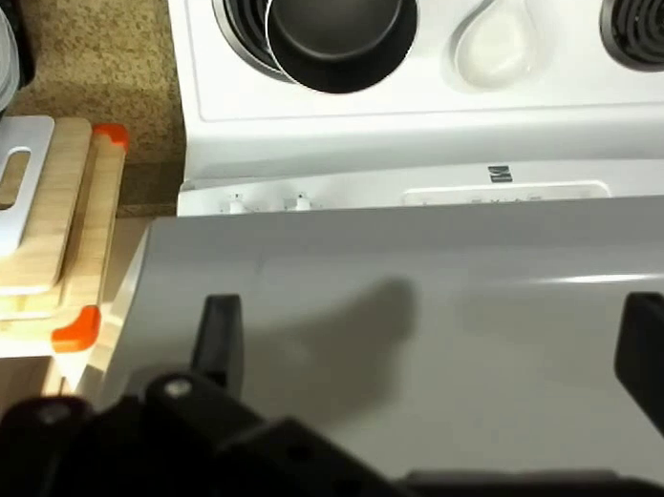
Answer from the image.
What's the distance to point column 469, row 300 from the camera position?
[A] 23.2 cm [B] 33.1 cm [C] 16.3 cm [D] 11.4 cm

A

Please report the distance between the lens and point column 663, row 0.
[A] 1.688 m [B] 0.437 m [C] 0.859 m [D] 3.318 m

C

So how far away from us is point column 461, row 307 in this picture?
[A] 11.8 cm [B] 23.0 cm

B

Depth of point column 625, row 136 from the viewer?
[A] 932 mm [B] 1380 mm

A

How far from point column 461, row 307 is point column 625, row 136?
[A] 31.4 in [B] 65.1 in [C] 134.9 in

A

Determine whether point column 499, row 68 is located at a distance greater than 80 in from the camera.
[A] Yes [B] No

B

